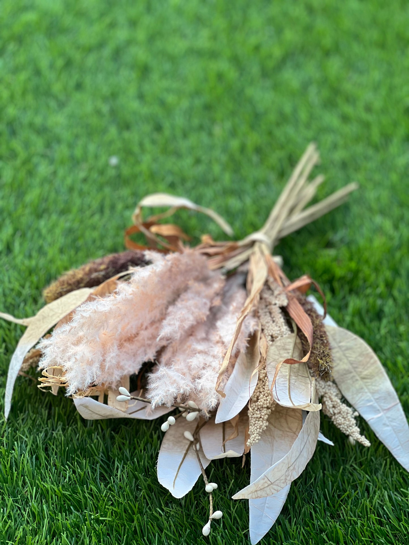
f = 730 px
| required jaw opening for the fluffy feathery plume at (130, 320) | 2.5 inches |
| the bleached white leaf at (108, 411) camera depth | 24.4 inches |
